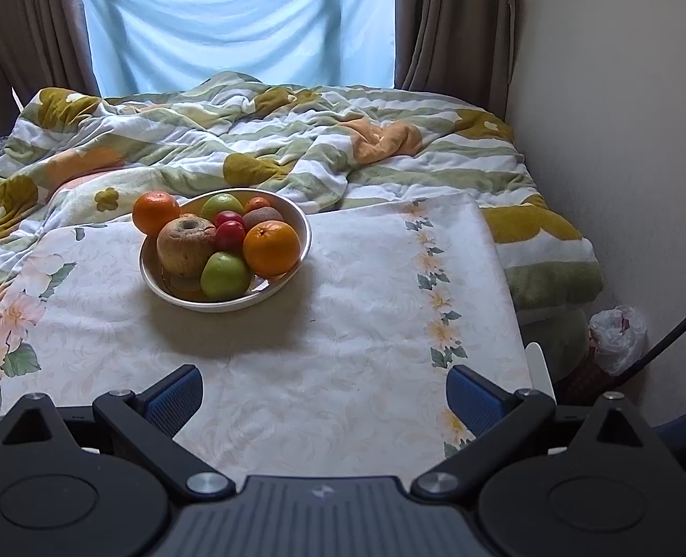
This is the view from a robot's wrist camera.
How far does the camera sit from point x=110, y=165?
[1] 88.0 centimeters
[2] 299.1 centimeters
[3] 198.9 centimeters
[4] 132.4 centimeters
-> 1
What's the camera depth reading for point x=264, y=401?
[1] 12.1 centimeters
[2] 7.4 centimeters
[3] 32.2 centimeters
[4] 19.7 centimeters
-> 3
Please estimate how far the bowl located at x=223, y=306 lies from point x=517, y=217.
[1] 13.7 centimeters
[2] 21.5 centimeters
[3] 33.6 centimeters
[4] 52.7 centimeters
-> 4
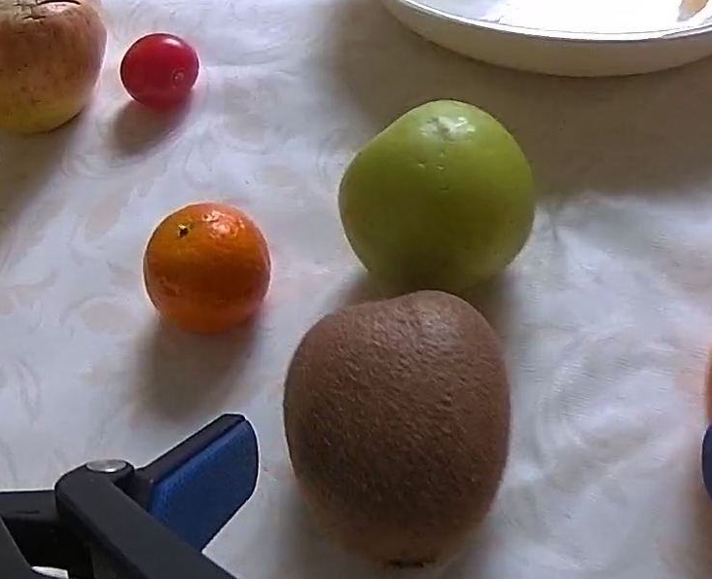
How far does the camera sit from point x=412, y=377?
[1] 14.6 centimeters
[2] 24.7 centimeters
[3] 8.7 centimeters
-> 1
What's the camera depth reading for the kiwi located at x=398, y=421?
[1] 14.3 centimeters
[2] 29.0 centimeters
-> 1
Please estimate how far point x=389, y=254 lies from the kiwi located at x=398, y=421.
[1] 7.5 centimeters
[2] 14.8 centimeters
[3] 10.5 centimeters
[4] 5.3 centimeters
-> 4
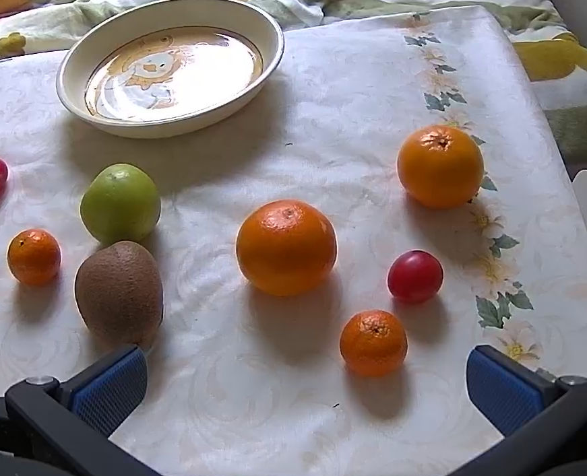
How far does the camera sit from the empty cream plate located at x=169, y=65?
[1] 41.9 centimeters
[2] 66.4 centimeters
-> 1
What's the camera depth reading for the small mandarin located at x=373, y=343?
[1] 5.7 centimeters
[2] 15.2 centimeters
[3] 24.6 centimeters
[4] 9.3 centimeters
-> 3
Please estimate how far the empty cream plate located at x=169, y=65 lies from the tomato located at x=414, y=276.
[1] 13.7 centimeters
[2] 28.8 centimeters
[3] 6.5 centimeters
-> 2
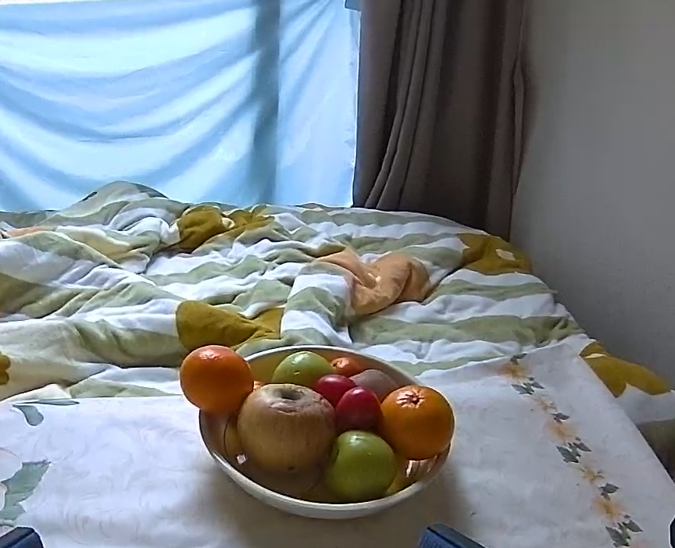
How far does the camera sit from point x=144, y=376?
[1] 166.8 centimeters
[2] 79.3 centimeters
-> 2
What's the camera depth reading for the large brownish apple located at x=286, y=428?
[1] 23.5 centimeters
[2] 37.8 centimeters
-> 2
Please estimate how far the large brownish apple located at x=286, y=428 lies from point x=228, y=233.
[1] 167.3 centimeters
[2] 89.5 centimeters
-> 2
